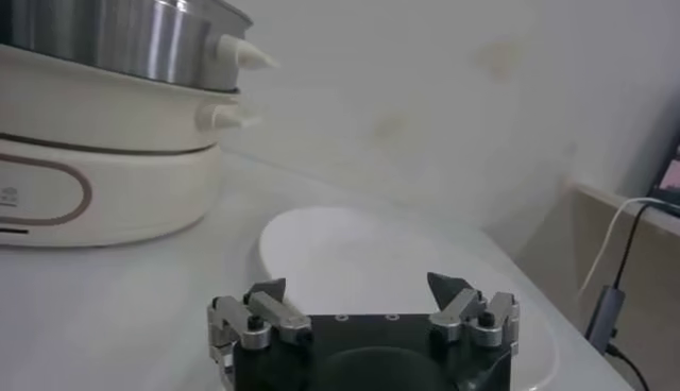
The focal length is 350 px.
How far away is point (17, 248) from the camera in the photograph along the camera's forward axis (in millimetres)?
271

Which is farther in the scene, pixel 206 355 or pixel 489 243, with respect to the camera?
pixel 489 243

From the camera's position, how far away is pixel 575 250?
2.489 feet

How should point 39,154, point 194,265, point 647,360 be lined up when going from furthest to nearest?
point 647,360 > point 194,265 > point 39,154

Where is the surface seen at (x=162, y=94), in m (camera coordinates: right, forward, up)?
(-0.140, 0.270, 0.084)

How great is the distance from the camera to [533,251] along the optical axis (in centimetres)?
76.1

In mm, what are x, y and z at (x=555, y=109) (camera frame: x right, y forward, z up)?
(409, 669, 177)

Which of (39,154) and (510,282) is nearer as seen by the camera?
(39,154)

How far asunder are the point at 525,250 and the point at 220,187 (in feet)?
2.103

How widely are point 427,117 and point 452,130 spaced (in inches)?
2.16

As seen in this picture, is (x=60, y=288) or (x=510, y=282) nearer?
(x=60, y=288)

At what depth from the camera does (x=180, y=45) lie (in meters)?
0.270

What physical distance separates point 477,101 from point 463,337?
1.983ft

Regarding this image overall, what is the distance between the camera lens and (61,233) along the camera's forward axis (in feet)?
0.874

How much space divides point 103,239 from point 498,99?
66.1 centimetres

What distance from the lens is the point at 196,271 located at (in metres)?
0.312

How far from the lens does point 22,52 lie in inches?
8.34

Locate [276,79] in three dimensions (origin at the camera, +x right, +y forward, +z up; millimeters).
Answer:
(-123, 654, 230)

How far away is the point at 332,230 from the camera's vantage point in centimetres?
45.7

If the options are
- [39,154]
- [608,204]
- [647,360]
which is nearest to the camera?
[39,154]

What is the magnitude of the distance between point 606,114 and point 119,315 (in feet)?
2.730

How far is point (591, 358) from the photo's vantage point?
37.5cm

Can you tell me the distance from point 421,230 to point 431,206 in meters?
0.126
